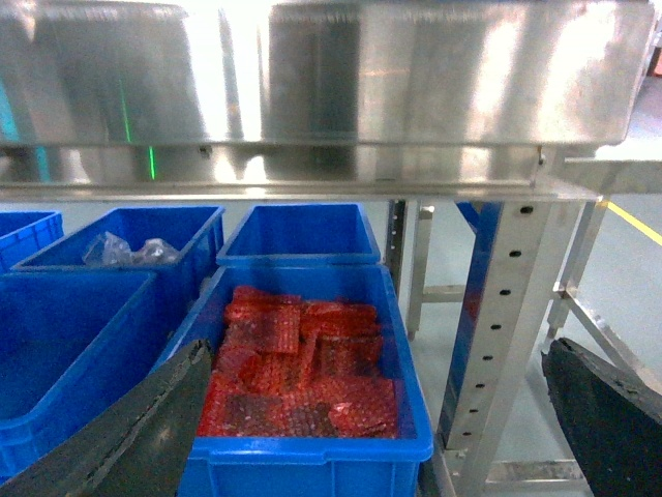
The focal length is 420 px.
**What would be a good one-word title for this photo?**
Storage

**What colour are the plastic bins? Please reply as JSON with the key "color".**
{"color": "blue"}

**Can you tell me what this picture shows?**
It shows a metal rack with open plastic bins beneath it, one of them holding a pile of dark red packs, with black gripper fingers at both sides.

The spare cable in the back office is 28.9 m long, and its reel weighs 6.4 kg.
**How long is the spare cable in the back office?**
28.9 m

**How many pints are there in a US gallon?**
There are 8 US pints in a US gallon.

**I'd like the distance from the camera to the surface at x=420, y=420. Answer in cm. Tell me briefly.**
The surface at x=420, y=420 sits about 46.4 centimeters away.

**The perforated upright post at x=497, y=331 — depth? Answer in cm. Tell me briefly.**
Roughly 47.6 centimeters from the viewpoint.

